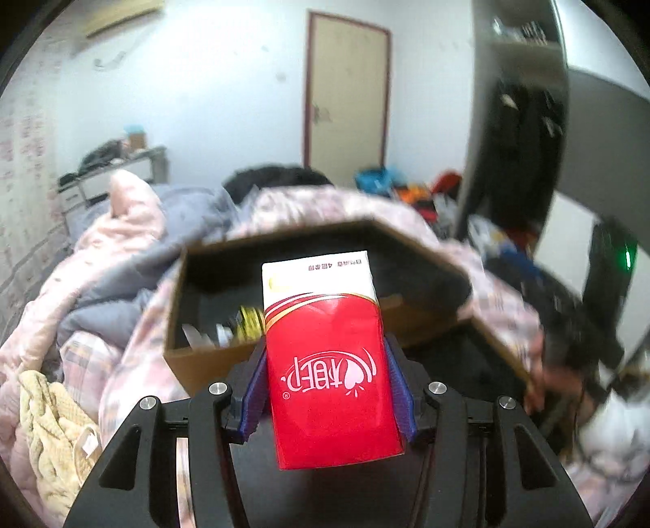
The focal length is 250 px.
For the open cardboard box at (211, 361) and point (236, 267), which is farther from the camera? point (236, 267)
